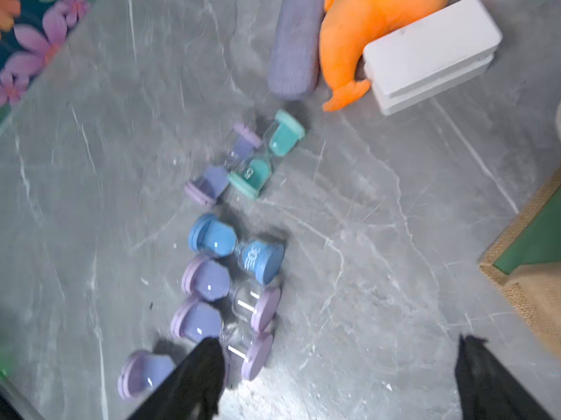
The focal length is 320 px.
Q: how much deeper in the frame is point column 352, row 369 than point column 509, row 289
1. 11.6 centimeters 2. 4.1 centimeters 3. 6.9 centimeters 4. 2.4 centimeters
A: 3.
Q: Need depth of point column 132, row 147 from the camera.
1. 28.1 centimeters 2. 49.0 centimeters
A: 2.
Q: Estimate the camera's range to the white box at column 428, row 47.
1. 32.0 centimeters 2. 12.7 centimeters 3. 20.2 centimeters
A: 1.
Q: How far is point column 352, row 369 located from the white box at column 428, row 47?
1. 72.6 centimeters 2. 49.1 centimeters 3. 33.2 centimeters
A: 3.
